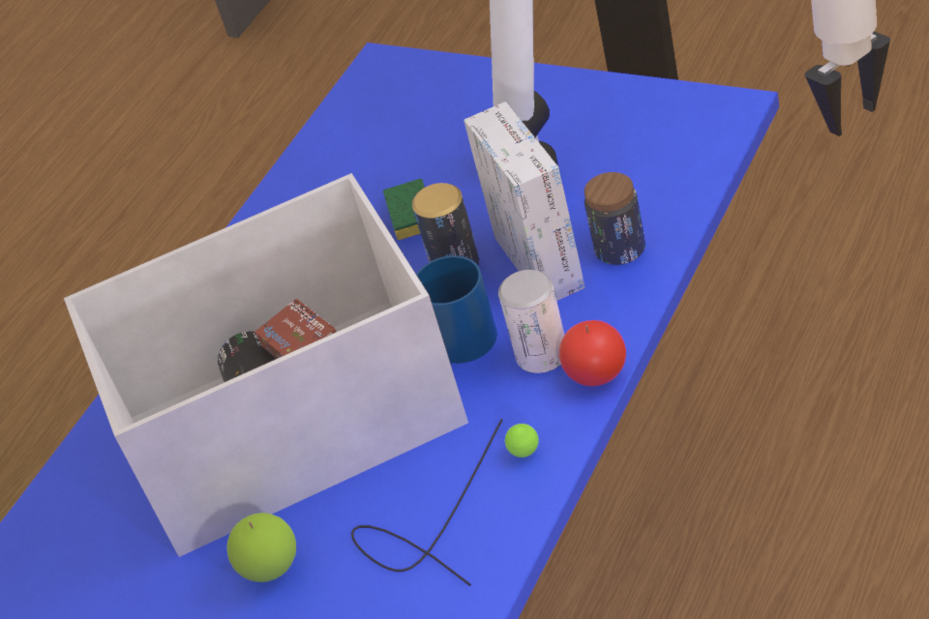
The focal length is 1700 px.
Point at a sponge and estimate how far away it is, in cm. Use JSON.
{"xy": [403, 207], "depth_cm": 233.8}
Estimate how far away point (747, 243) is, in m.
3.497
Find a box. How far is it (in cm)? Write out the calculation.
Pixel: (524, 197)
Endpoints: (500, 104), (545, 273)
Apparent size = √((545 - 500)² + (273 - 104)²) = 175 px
True size ≈ 22.2 cm
Distance = focal length × true size / apparent size = 1700 × 22.2 / 175 = 215.7 cm
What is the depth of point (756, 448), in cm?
311.1
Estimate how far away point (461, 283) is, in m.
2.154
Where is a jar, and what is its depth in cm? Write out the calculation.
Pixel: (614, 219)
Endpoints: (605, 173), (623, 263)
Apparent size = √((623 - 605)² + (263 - 173)²) = 92 px
True size ≈ 12.0 cm
Distance = focal length × true size / apparent size = 1700 × 12.0 / 92 = 221.7 cm
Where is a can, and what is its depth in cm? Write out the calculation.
Pixel: (444, 222)
Endpoints: (432, 185), (452, 255)
Apparent size = √((452 - 432)² + (255 - 185)²) = 73 px
True size ≈ 9.4 cm
Distance = focal length × true size / apparent size = 1700 × 9.4 / 73 = 218.9 cm
